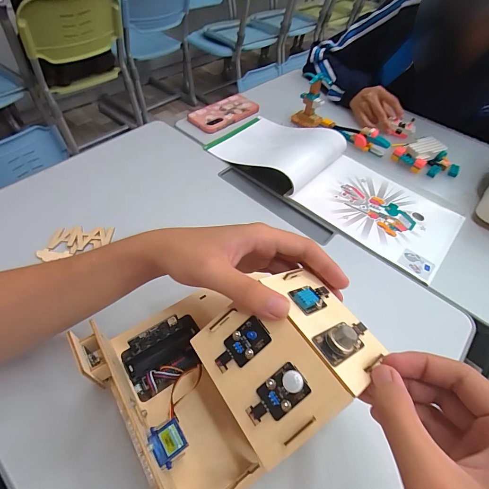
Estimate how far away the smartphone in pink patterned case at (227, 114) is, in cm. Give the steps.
Endpoints: (194, 125), (253, 102)
Real span ≈ 14.7 cm
Span in pixels = √((253 − 194)² + (125 − 102)²) = 63 px
Focal length ≈ 290 px
Depth = focal length × real span ÷ span in pixels = 290 × 14.7 ÷ 63 = 67.7 cm
